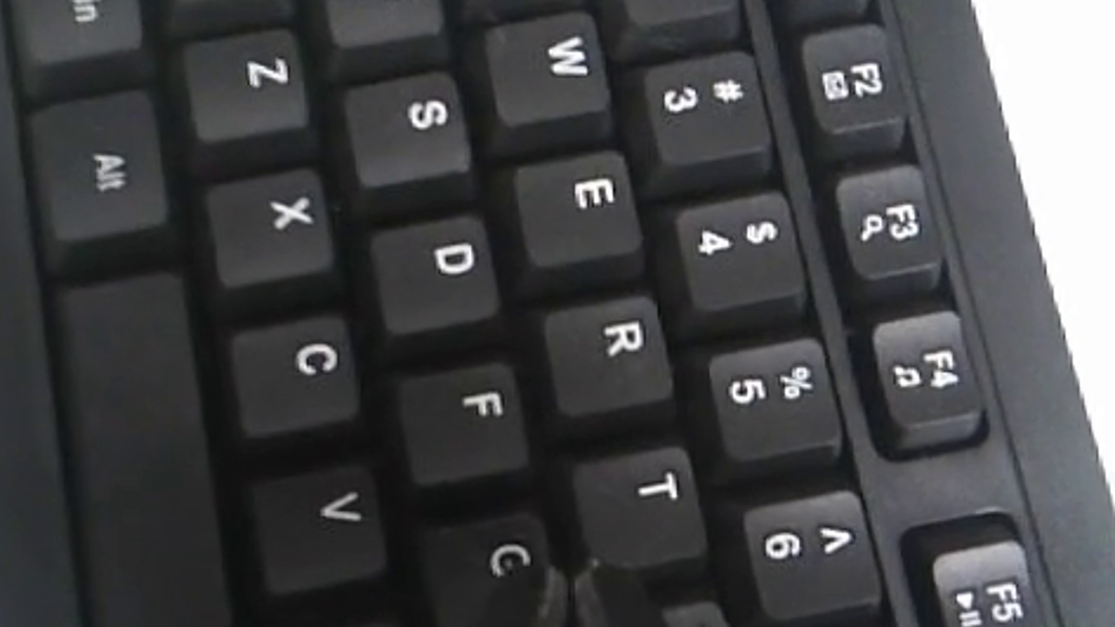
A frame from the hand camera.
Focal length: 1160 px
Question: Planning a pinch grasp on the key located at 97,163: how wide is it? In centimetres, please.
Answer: The span of the key located at 97,163 from edge to edge is 1.6 cm.

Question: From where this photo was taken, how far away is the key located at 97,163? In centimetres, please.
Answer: The key located at 97,163 has a depth from the camera of 14.7 cm.

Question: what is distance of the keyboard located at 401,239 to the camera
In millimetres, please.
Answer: The range from the camera to the keyboard located at 401,239 is 145 mm.

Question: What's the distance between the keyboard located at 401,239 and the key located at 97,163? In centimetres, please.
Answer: The distance separating the keyboard located at 401,239 and the key located at 97,163 is roughly 3.9 cm.

